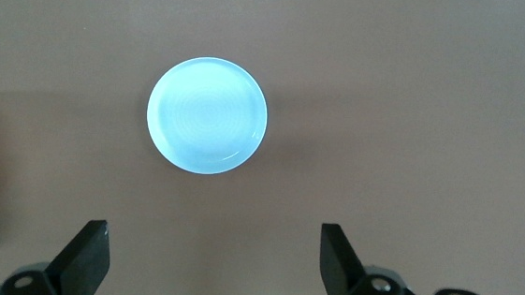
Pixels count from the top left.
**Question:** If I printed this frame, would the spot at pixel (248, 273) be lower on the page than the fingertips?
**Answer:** Yes.

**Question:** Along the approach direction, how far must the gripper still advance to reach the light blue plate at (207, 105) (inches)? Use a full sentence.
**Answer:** Only counting the approach direction, the light blue plate at (207, 105) is forward of the fingertip plane by 16.2 inches.

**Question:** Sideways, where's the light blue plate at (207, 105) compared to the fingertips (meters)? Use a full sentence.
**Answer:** Seen from the wrist camera, the light blue plate at (207, 105) is offset from the fingertips by 0.040 meters left.

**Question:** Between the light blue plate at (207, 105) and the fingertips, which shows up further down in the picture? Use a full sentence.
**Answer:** In the picture, the fingertips appear further down.

